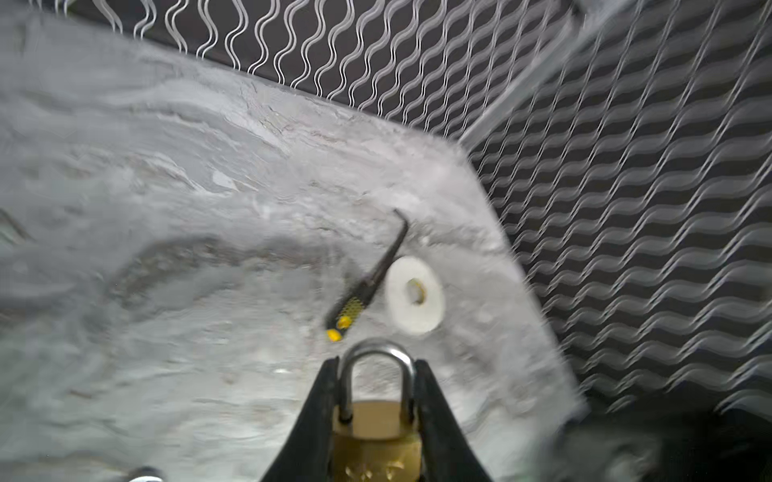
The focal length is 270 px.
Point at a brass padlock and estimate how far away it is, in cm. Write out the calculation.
Location: (376, 437)
Endpoints: (334, 410), (414, 410)
Size in the image = 414 - 334 = 80 px
Actual size: about 2.3 cm
Depth = focal length * actual size / size in the image = 270 * 2.3 / 80 = 7.8 cm
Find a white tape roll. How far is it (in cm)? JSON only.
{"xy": [411, 283], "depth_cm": 46.2}
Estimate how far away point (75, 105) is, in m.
0.320
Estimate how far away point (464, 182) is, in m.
0.745
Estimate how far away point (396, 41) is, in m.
0.560
